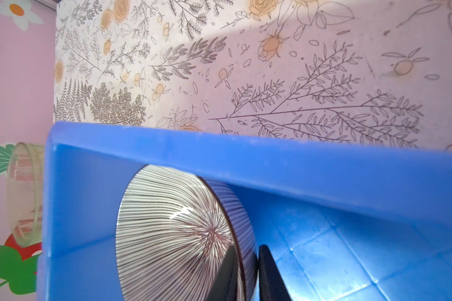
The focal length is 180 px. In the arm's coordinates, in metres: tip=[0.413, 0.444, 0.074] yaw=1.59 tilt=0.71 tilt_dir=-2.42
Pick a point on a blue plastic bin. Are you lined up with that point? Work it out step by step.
Blue plastic bin: pixel (407, 255)
Going straight down, the gripper lands at: (276, 228)
Error right in the image: about 0.077 m
Error up in the image: about -0.002 m
Image right, in the arm's axes = (cos(yaw), sin(yaw)) = (cos(1.59), sin(1.59)) = (-0.019, 1.000)
Image up, in the arm's axes = (-sin(yaw), cos(yaw)) = (-1.000, -0.019)
Move = error right * image right + error up * image up = 0.077 * (-0.019, 1.000) + (-0.002) * (-1.000, -0.019) = (0.001, 0.077) m
New position = tip + move = (0.413, 0.444) + (0.001, 0.077) = (0.414, 0.521) m
Distance to move = sqrt(0.001^2 + 0.077^2) = 0.077 m
Lined up (within 0.02 m)? 0.077 >= 0.02, so no
